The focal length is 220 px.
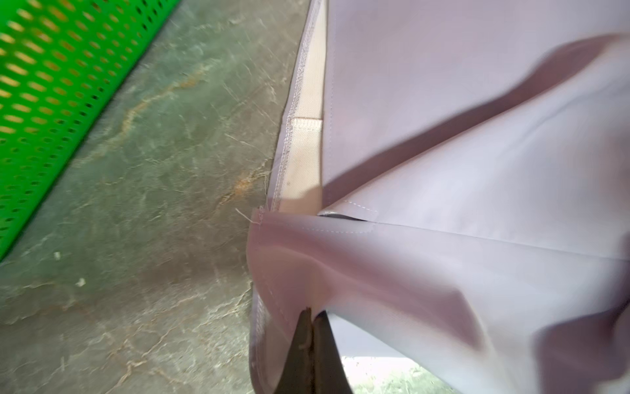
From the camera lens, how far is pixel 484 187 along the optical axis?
14.9cm

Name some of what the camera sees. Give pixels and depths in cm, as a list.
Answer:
- basket wall [51,86]: 14.0 cm

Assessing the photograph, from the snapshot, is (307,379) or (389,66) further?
(389,66)

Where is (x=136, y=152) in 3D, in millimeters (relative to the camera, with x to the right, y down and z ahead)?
(-150, -34, 188)

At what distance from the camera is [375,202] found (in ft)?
0.52

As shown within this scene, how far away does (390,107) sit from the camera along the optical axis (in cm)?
17.7

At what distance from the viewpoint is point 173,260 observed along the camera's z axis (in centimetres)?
17.8

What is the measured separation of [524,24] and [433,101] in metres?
0.09

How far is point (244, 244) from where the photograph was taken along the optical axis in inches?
7.06

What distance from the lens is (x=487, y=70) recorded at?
16.8cm

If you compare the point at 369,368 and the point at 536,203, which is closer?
the point at 536,203

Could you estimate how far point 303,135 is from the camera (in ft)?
0.61

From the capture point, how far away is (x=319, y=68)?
19.3 centimetres

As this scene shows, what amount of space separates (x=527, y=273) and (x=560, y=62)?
147 mm

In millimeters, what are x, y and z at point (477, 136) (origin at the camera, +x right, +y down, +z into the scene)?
(109, -36, 147)

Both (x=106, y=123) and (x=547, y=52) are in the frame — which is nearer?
(x=547, y=52)

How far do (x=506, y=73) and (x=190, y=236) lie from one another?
272mm

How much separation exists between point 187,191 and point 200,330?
0.340 ft
